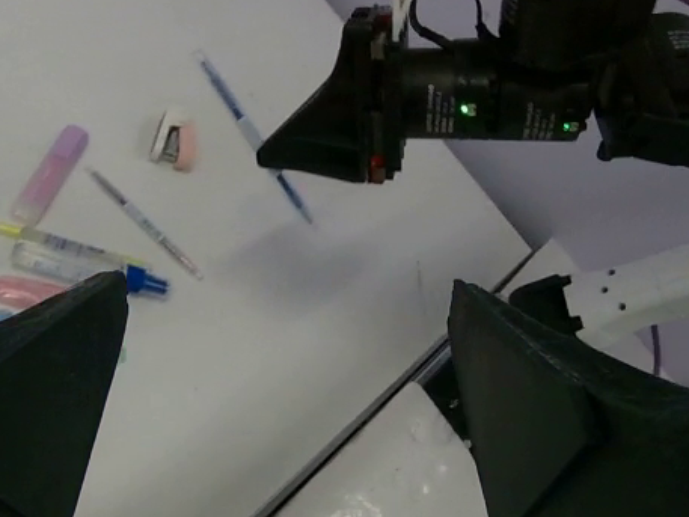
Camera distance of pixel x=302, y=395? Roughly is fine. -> Approximately 56 centimeters.
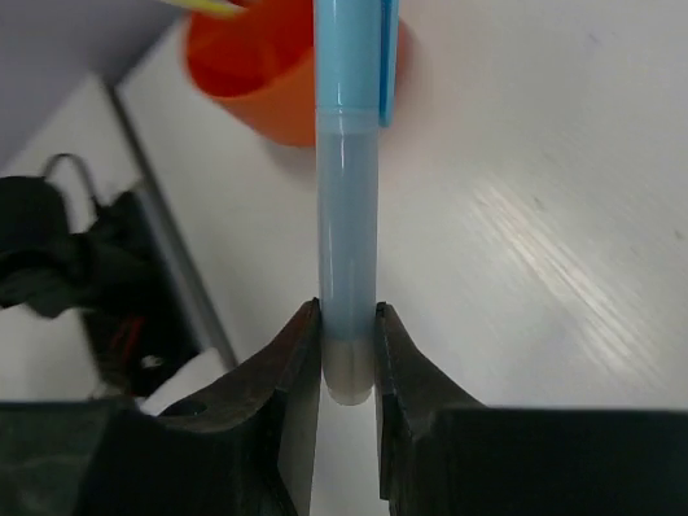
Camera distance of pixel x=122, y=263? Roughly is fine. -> Approximately 43 centimeters.
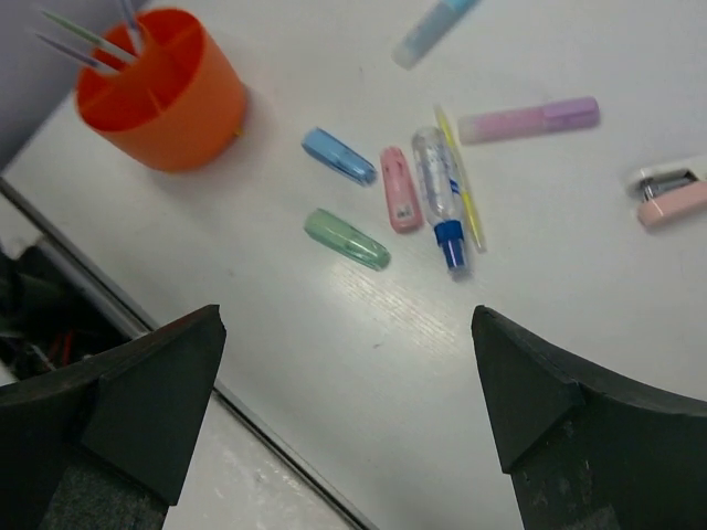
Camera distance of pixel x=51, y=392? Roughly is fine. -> Approximately 8 centimeters.
